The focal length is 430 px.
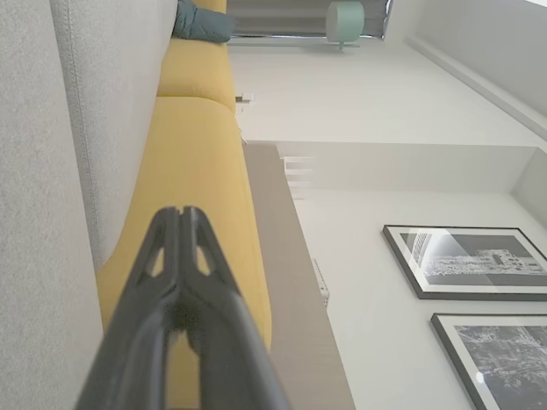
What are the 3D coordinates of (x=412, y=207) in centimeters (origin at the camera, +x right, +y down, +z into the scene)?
(66.7, 0.9, 231.6)

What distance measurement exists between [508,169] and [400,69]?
1.166 meters

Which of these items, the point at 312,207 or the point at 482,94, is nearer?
the point at 312,207

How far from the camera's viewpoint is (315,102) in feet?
8.561

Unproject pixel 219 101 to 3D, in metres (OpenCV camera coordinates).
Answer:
(-0.222, -0.435, 1.783)

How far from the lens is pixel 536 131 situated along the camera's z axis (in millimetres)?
2527

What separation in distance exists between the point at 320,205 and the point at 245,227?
1.190 m

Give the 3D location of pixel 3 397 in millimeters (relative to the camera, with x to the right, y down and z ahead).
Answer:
(-169, 124, 247)

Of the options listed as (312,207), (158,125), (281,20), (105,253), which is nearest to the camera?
(105,253)

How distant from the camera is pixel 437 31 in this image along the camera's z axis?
3625 mm

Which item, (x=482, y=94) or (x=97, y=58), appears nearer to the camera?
(x=97, y=58)

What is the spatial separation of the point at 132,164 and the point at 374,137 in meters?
1.648

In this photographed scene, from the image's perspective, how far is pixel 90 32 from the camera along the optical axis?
555mm

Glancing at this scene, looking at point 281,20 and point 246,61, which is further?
point 281,20

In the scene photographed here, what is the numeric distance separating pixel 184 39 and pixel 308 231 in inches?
49.76

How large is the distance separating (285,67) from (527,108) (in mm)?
1445

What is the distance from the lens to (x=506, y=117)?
8.801 feet

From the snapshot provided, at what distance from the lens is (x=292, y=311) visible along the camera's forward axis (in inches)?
50.49

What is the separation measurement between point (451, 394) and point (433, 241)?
0.738m

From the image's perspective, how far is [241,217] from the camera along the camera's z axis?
111.9 cm

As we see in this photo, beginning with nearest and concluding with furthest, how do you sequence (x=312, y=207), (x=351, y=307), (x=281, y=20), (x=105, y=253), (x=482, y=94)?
(x=105, y=253) → (x=351, y=307) → (x=312, y=207) → (x=482, y=94) → (x=281, y=20)

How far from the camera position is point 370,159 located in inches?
89.92

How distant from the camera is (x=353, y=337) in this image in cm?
157.9
